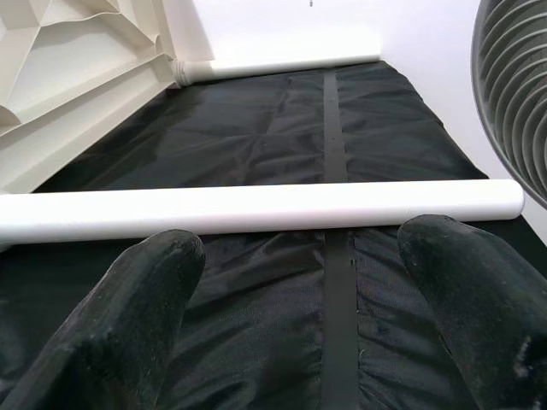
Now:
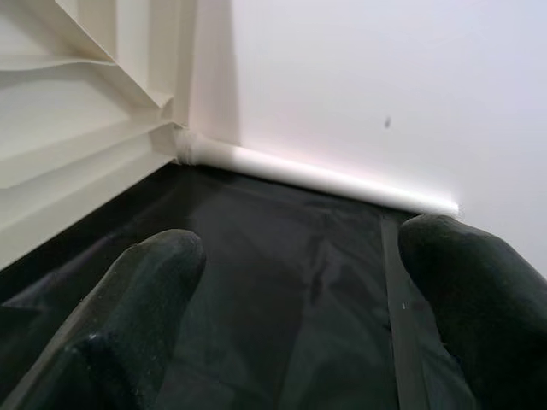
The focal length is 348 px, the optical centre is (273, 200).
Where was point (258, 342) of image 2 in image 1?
[250, 128]
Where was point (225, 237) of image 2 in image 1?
[221, 105]
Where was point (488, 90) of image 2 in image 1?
out of view
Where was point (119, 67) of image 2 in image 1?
[121, 15]
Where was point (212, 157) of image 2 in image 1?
[199, 74]
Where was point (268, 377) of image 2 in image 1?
[257, 134]
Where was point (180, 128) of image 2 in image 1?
[172, 59]
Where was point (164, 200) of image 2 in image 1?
[177, 102]
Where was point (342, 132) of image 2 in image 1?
[281, 23]
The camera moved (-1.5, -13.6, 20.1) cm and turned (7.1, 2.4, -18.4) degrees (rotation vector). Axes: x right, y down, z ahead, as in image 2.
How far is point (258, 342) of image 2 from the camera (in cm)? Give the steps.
In image 1: (250, 128)
Lens distortion: small
Corrected for the turn = (250, 128) rotated by (-7.1, -2.4, 18.4) degrees = (253, 165)
Shift in y = 165 − 342 = -177 px
Pixels from centre = 165 − 200 = -35 px
Depth = (focal length × move down − pixels from centre × move ahead) / shift = (348 × (-13.6) − (-35) × 20.1) / (-177) = (-4732.8 − (-703.5)) / (-177) = -4029.3 / (-177) = 22.8 cm
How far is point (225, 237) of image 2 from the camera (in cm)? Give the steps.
In image 1: (221, 105)
Lens distortion: small
Corrected for the turn = (221, 105) rotated by (-7.1, -2.4, 18.4) degrees = (233, 136)
Shift in y = 136 − 237 = -101 px
Pixels from centre = 136 − 200 = -64 px
Depth = (focal length × move down − pixels from centre × move ahead) / shift = (348 × (-13.6) − (-64) × 20.1) / (-101) = (-4732.8 − (-1286.4)) / (-101) = -3446.4 / (-101) = 34.1 cm
